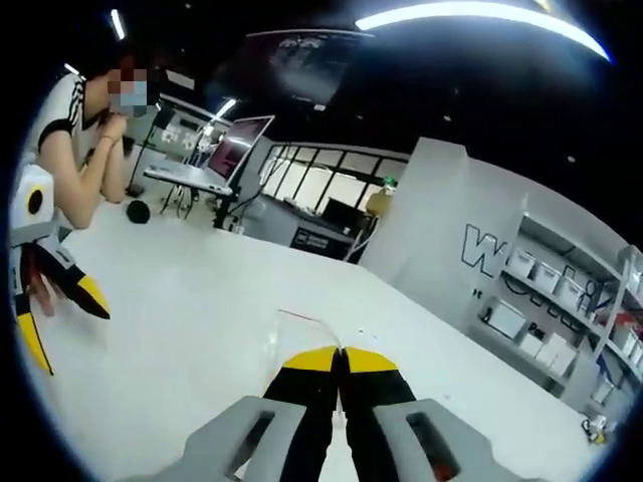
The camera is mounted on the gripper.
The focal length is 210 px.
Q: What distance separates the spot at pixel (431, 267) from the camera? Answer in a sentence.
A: Seen from the camera, the spot at pixel (431, 267) lies at a depth of 241 cm.
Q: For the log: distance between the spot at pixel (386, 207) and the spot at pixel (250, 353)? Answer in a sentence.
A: In the real scene, the spot at pixel (386, 207) and the spot at pixel (250, 353) are separated by 258 cm, point to point.
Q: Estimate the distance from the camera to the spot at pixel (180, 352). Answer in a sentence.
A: From where the picture was taken, the spot at pixel (180, 352) is about 16 cm away.
